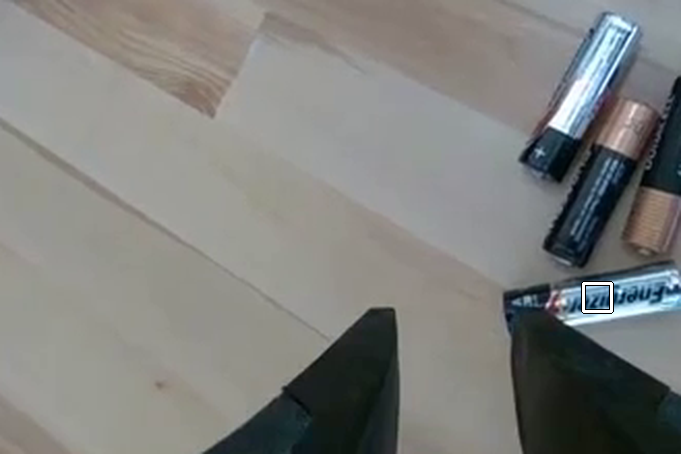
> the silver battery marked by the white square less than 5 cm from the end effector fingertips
no
